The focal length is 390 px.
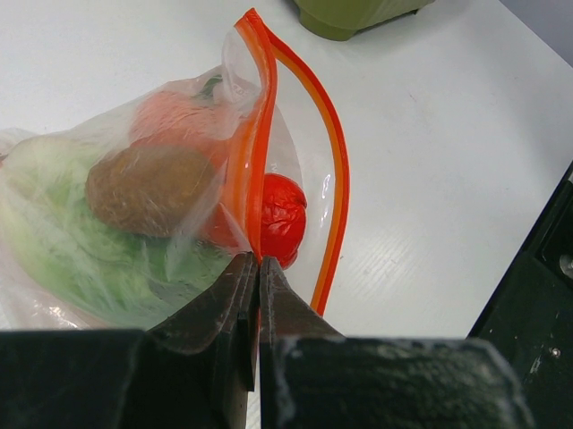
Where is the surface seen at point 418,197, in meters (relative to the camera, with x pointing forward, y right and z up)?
(0.431, 0.144, 0.019)

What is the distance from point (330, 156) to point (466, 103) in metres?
0.229

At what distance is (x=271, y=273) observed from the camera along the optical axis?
12.1 centimetres

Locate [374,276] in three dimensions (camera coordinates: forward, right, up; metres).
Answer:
(0.380, 0.085, -0.061)

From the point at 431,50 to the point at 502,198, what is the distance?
0.720ft

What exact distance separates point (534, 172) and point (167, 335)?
55.3 cm

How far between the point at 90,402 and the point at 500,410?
32 millimetres

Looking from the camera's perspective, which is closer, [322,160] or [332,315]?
[332,315]

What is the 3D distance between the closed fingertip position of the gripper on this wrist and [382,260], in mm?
263

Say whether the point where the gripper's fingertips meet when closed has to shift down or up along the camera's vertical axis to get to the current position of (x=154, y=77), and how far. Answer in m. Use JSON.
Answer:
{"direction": "up", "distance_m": 0.156}

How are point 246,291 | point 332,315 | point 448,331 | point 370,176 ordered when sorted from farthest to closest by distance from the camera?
point 370,176 > point 448,331 > point 332,315 > point 246,291

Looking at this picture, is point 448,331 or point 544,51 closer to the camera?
point 448,331

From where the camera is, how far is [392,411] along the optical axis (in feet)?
0.099

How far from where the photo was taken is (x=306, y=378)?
0.031 m

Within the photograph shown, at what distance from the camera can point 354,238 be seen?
1.273ft

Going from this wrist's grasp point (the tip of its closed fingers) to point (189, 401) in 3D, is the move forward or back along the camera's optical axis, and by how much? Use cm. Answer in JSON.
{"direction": "back", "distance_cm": 9.6}

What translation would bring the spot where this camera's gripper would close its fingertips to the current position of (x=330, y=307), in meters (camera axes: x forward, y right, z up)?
(0.205, 0.050, -0.067)

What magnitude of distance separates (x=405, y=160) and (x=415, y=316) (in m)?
0.174

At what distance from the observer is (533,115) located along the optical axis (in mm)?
545

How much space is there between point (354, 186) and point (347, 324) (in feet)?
0.468

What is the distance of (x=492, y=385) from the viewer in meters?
0.032

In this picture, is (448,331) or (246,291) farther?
(448,331)

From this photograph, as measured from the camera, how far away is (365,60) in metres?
0.484

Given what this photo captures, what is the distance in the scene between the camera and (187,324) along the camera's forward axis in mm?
81

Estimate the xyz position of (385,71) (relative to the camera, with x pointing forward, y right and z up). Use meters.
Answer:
(0.487, 0.122, 0.177)

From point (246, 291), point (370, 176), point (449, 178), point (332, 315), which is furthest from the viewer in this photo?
point (449, 178)

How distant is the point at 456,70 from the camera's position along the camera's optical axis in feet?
1.736
